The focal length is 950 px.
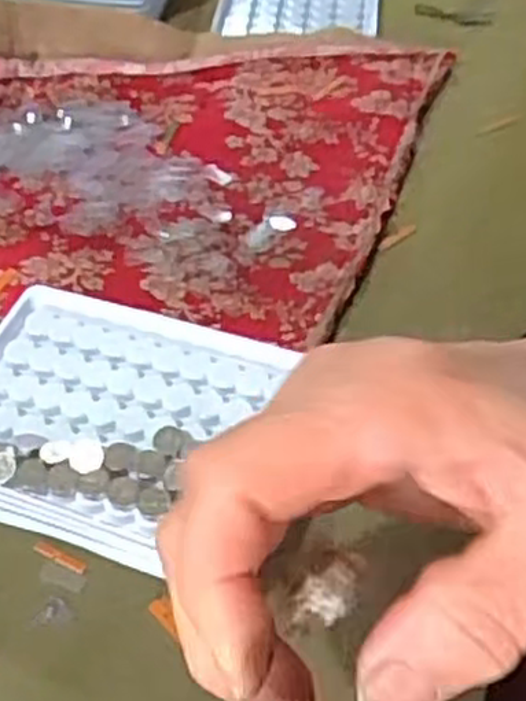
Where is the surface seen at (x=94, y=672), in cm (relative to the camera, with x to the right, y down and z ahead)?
(-5.6, 10.7, 30.8)

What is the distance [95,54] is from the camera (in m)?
0.515

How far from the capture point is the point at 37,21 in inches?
20.19

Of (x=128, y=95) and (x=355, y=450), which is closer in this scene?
(x=355, y=450)

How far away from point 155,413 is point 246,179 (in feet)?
0.527

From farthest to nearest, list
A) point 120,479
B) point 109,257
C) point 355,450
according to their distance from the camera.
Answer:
1. point 109,257
2. point 120,479
3. point 355,450

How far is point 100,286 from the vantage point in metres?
0.415

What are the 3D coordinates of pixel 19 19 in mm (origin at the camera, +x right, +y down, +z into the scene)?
(-133, -181, 510)

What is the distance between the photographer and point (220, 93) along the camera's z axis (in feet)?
1.634

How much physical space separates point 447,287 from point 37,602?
22.2cm

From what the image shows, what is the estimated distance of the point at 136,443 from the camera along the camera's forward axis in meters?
0.339

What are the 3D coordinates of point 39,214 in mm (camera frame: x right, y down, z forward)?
(-108, -66, 449)

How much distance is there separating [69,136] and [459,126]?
19.9 cm

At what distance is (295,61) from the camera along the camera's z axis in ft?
1.669

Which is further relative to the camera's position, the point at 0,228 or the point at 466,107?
the point at 466,107

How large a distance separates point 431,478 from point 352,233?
0.841 ft

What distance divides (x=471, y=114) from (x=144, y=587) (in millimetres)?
309

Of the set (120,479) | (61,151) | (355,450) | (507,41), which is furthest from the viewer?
(507,41)

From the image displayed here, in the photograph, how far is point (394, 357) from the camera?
19.2cm

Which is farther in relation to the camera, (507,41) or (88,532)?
(507,41)

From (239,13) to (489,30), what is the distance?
175 mm

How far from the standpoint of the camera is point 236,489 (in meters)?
0.180

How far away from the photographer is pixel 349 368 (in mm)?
195
